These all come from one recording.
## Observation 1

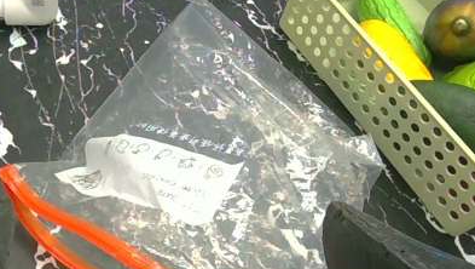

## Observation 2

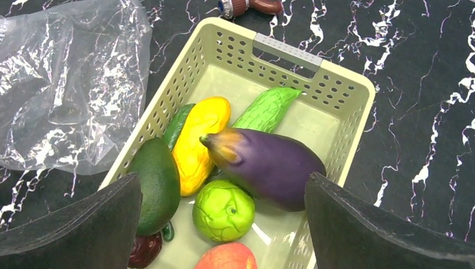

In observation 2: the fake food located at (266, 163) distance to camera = 12 in
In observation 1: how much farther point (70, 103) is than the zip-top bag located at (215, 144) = 4 in
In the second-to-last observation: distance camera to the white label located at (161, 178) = 13 in
